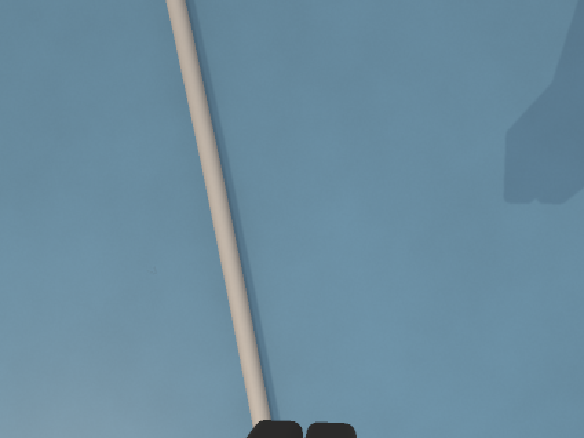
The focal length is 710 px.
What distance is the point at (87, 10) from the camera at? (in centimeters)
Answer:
I'd estimate 26.4 centimeters.
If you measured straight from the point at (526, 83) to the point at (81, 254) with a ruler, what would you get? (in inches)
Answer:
They're about 6.8 inches apart.
